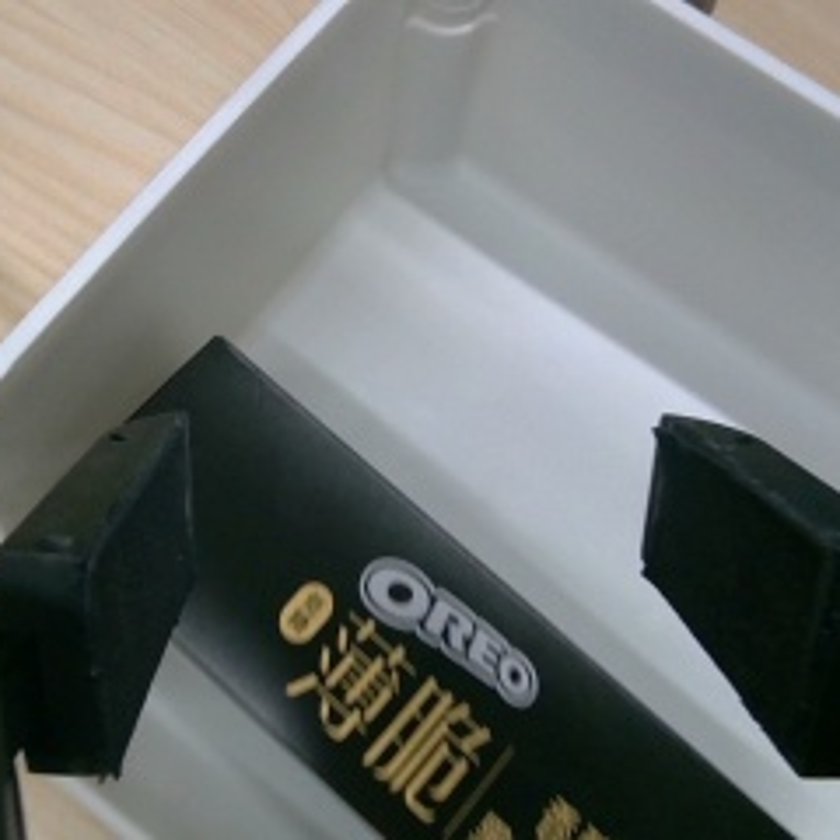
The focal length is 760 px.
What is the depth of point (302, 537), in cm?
16.3
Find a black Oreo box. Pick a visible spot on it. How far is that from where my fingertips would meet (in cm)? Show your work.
Where the fingertips would meet: at (415, 463), depth ≈ 11.2 cm
Black Oreo box: at (411, 677), depth ≈ 15.7 cm
Ahead = object depth - fingertip depth = 15.7 - 11.2 = 4.5 cm
Right of the fingertips ≈ 0.3 cm
Down from the fingertips ≈ 4.7 cm
Total distance = sqrt(ahead^2 + right^2 + down^2) = sqrt(4.5^2 + 0.3^2 + 4.7^2) = 6.5 cm
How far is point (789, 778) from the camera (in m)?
0.20
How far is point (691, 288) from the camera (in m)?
0.21
